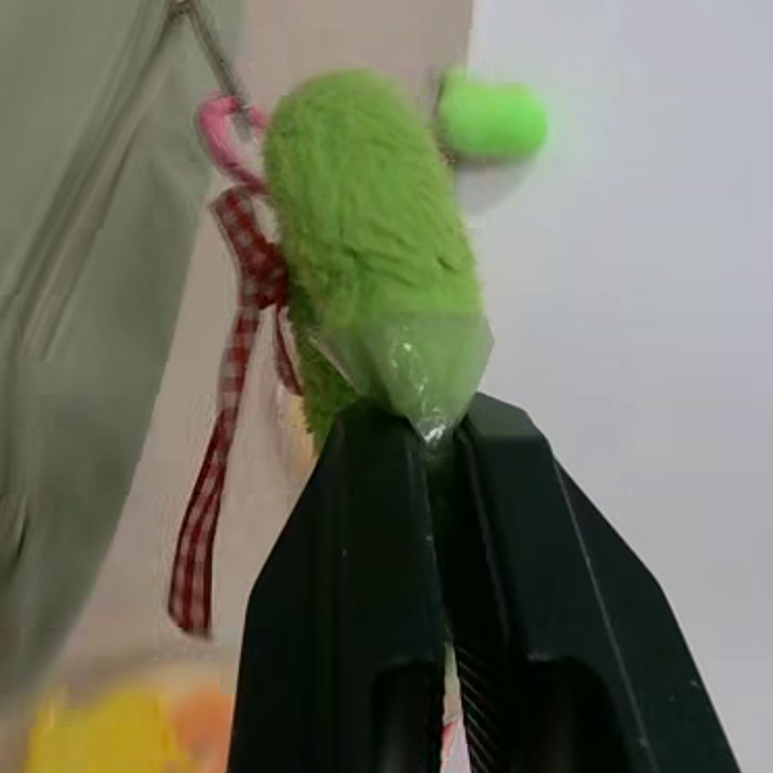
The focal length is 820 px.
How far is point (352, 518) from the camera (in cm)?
6.9
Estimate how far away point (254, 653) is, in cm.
6.3
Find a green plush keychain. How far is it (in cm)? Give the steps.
Position in the image: (370, 254)
Edge pixels: (289, 273), (469, 237)
Size in pixels = √((469 − 289)² + (273 − 237)²) = 184 px
Actual size ≈ 2.3 cm
Depth = focal length × actual size ÷ size in pixels = 820 × 2.3 ÷ 184 = 10.2 cm
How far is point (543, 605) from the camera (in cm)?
6.3
